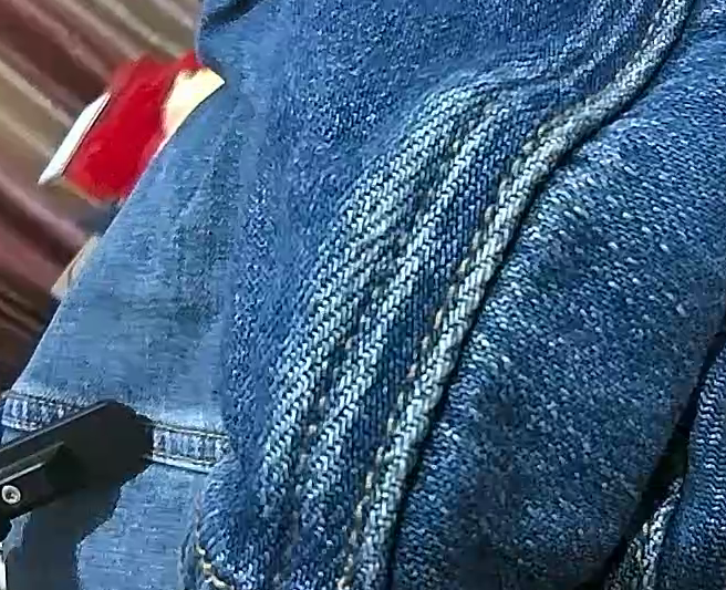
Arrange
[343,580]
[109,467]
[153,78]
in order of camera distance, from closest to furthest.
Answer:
[343,580] < [109,467] < [153,78]

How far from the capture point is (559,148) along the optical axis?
6.4cm

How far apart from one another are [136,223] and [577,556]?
0.167 metres

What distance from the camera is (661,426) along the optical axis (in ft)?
0.203

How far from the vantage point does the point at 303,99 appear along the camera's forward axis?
9.2cm

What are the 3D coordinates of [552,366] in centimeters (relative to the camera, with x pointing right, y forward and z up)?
(1.7, 6.0, -0.7)

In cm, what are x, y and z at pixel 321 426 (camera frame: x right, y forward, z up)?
(-0.4, 6.3, -1.2)

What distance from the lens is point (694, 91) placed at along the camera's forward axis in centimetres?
6.7

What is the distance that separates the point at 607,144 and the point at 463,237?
0.059ft

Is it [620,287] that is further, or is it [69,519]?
[69,519]

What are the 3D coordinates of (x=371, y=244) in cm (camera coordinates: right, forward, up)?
(0.1, 6.6, 0.5)

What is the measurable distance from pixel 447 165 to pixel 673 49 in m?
0.032

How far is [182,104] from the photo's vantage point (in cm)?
63.0

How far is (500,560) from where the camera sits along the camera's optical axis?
2.28 inches

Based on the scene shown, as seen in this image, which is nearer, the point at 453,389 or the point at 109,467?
the point at 453,389

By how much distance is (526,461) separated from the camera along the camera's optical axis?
5.9 cm

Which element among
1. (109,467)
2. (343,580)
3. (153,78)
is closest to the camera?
(343,580)

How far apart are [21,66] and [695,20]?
5.890 feet

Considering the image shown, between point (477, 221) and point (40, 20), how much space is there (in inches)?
71.23

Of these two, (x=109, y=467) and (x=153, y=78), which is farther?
(x=153, y=78)

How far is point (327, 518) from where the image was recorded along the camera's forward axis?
0.198 feet

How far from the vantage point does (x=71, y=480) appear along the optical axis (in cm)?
16.1
